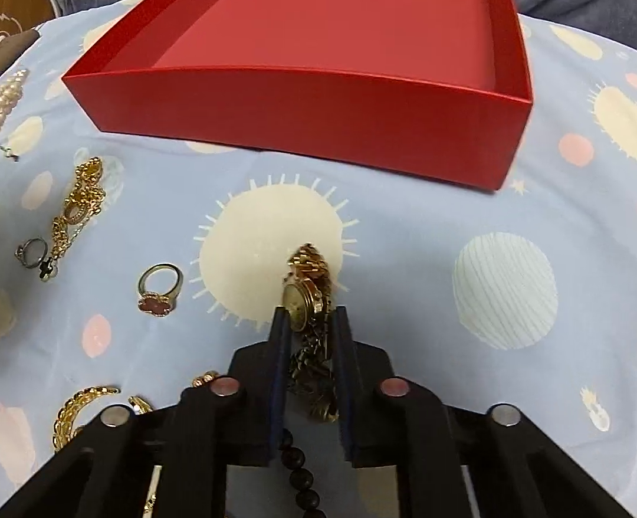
**i need the depth for the point at [159, 291]
Give it in centimetres. Number only.**
14.3

**What depth would a depth sensor at the camera report for the spot at pixel [58, 219] in centimetres? Number only.**
16.9

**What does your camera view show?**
My black gripper is around a gold watch on a light blue patterned cloth, with rings, other jewelry and an open red box nearby.

**What's the distance between the gold watch at [306, 292] and the point at [159, 291] in centimetres? Number only.**
6.5

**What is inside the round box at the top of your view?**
The box isn't round; it has straight sides and corners, and the part of its inside I can see looks empty.

**I'd like the distance from the camera to the gold watch at [306, 292]. Give it in centimetres. Number only.**
12.7

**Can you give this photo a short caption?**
Gripper over scattered jewelry

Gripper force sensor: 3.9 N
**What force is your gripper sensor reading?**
My gripper force sensor reads 3.9 N.

